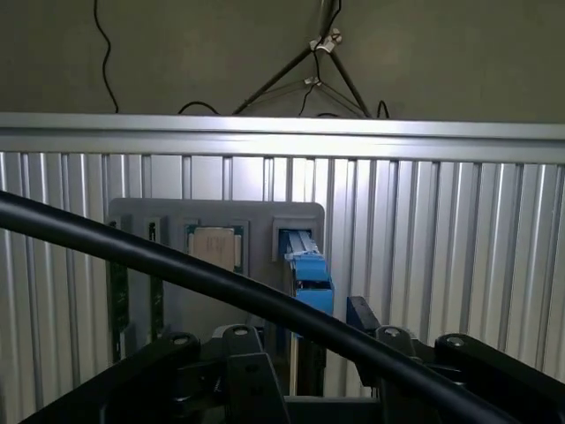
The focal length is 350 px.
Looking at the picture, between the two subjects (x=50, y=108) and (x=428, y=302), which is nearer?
(x=428, y=302)

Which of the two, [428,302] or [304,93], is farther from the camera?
[304,93]

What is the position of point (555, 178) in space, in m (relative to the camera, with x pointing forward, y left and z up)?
(0.331, -0.264, 0.036)

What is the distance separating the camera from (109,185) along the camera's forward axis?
0.33 metres

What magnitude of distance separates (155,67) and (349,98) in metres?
0.63

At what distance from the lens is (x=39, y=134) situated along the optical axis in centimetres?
33.1

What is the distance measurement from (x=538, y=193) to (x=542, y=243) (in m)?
0.05

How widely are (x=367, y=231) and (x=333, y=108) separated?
0.81 metres

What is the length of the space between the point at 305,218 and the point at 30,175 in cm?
26.9

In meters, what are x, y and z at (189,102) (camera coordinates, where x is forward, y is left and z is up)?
(1.127, 0.302, 0.370)

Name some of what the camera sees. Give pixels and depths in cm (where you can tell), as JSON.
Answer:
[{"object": "disk", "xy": [310, 275], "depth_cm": 17.2}, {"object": "black cable", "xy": [177, 264]}]

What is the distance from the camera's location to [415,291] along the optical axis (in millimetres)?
342

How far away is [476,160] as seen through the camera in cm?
32.9

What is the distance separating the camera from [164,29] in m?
1.12

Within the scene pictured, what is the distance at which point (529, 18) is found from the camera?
1.12m

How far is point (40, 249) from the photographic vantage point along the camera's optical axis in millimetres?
343

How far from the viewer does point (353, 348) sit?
0.08 meters

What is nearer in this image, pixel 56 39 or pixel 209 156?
pixel 209 156
